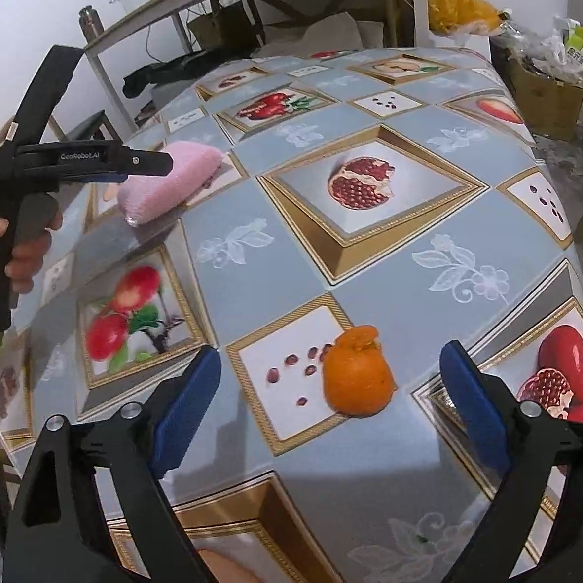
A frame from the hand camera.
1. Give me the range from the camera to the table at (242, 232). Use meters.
0.213 m
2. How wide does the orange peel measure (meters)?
0.030 m
